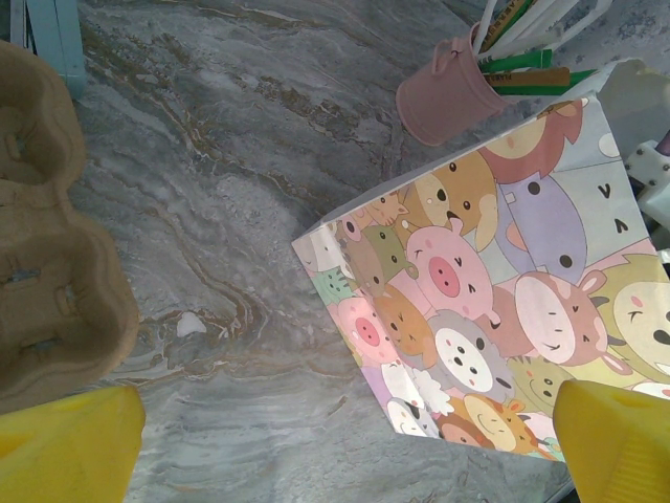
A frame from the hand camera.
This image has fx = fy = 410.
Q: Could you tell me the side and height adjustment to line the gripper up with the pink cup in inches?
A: Roughly 4.4 in right and 1.2 in up.
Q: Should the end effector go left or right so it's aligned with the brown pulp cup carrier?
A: For the brown pulp cup carrier, it's left.
